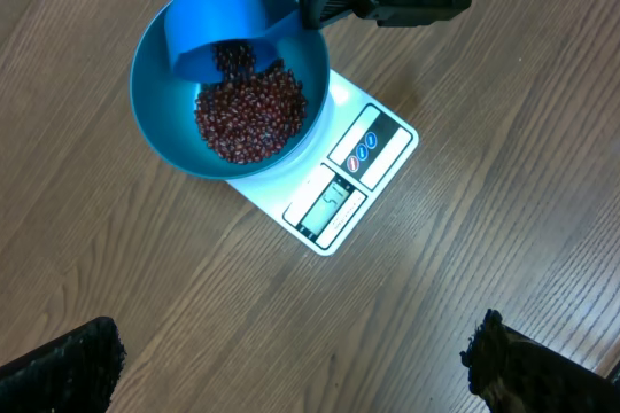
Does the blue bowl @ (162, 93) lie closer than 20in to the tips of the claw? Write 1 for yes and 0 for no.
1
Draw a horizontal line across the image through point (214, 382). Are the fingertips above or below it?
above
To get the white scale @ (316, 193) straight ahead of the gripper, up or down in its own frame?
down
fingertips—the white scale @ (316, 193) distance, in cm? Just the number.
27.3
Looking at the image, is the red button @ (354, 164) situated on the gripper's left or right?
right
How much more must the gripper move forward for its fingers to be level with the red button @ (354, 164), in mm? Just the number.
272
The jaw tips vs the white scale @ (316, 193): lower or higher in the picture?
lower
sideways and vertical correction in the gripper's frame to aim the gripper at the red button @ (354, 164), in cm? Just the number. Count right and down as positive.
(4.9, 4.9)
